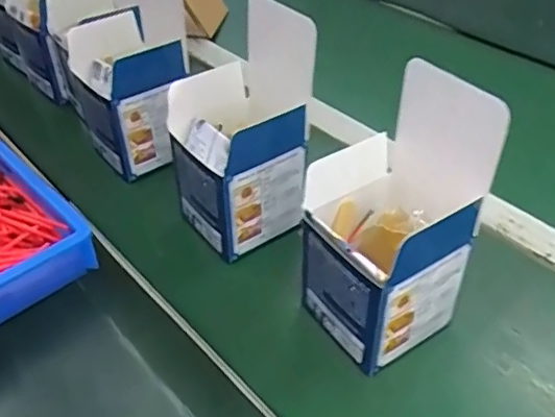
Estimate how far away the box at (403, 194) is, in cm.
40.0
